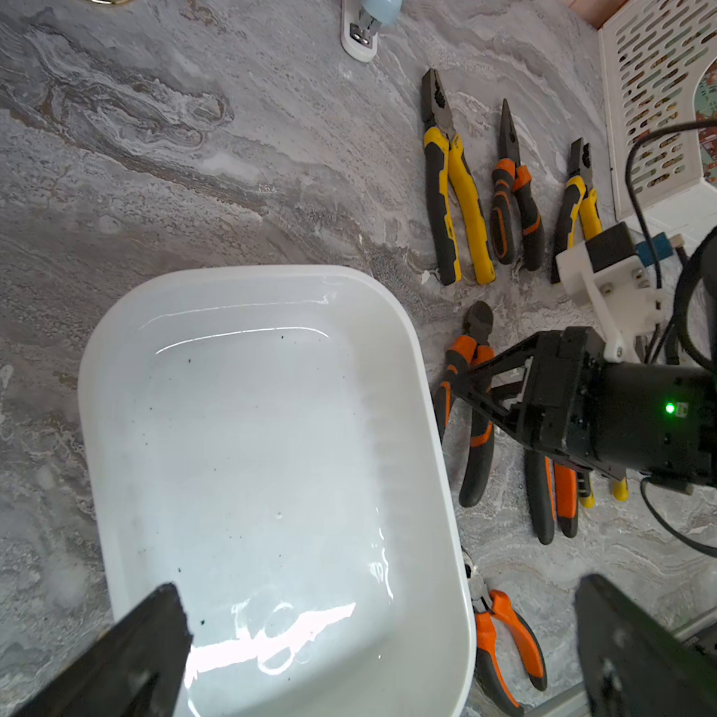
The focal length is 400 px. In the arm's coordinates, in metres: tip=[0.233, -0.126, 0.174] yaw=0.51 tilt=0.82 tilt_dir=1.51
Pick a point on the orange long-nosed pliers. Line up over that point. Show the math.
Orange long-nosed pliers: pixel (492, 603)
Going straight down, the gripper lands at: (241, 511)
Gap right in the image ≈ 0.186 m
Gap up in the image ≈ -0.074 m
Image right, in the arm's axes = (cos(yaw), sin(yaw)) = (cos(0.51), sin(0.51)) = (0.873, 0.488)
Image up, in the arm's axes = (-sin(yaw), cos(yaw)) = (-0.488, 0.873)
Move = gap right × image right + gap up × image up = 0.186 × (0.873, 0.488) + (-0.074) × (-0.488, 0.873) = (0.198, 0.026) m
Goal = tip + move = (0.233, -0.126) + (0.198, 0.026) = (0.431, -0.100) m
Length of the move = √(0.198² + 0.026²) = 0.200 m
Lined up to begin with (within 0.02 m)? 0.200 ≥ 0.02, so no
